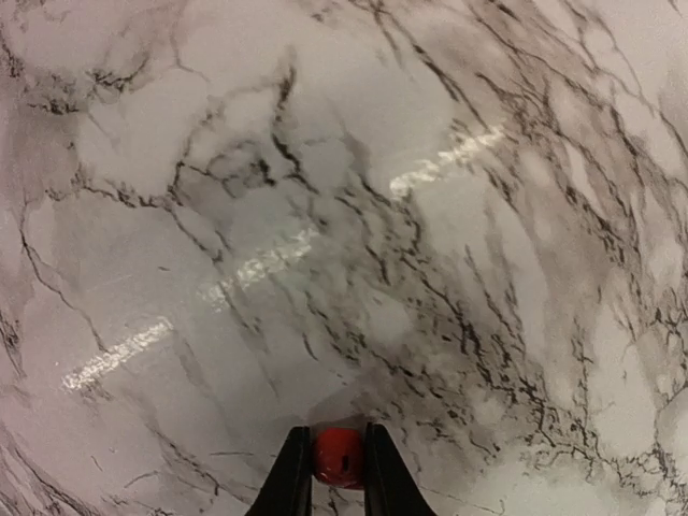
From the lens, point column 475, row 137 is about 8.1cm away.
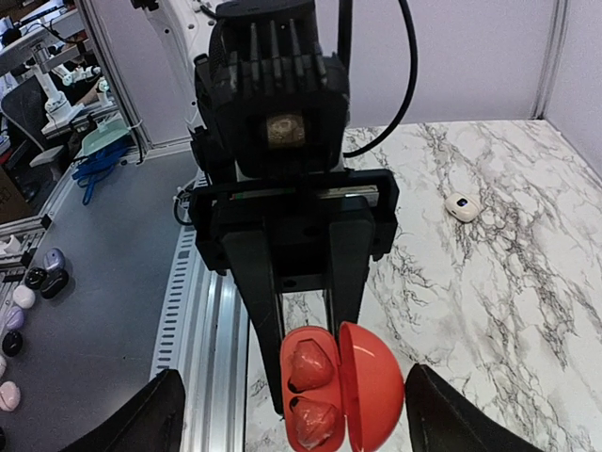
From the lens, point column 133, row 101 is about 64.6cm away.
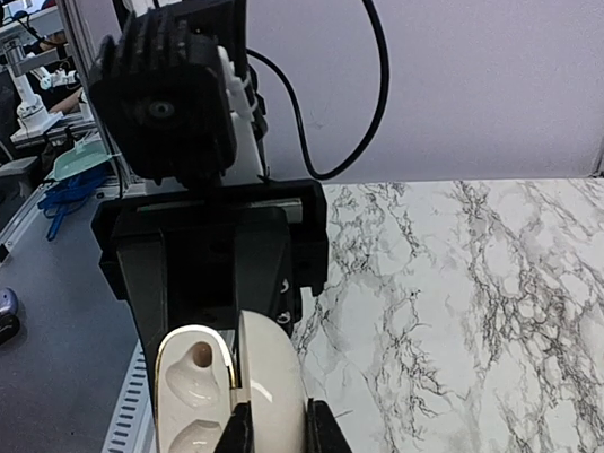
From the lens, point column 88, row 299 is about 51.3cm away.
